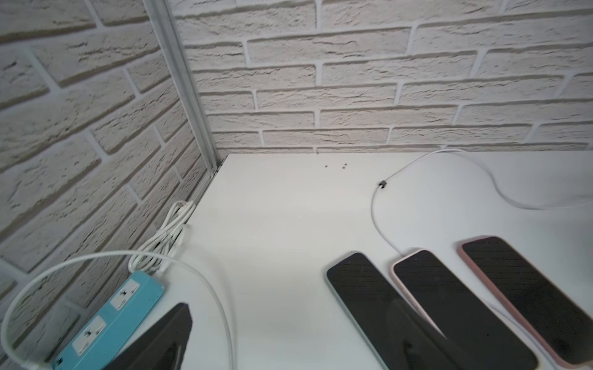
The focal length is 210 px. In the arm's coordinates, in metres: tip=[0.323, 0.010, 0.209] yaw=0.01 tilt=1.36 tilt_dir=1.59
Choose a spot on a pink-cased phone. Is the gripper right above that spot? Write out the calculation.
Pink-cased phone: at (503, 299)
Spot straight below the gripper: below the picture
Gap right in the picture ≈ 0.259 m
Gap up in the picture ≈ 0.082 m
Picture right, in the arm's axes = (cos(yaw), sin(yaw)) = (cos(0.01), sin(0.01)) = (1.000, 0.010)
Picture up, in the arm's axes = (-sin(yaw), cos(yaw)) = (-0.010, 1.000)
Move = gap right × picture right + gap up × picture up = 0.259 × (1.000, 0.010) + 0.082 × (-0.010, 1.000) = (0.258, 0.085) m
New position = tip + move = (0.323, 0.010) + (0.258, 0.085) = (0.581, 0.095) m
Distance to move = √(0.258² + 0.085²) = 0.272 m
Lined up (within 0.02 m)? 0.272 ≥ 0.02, so no
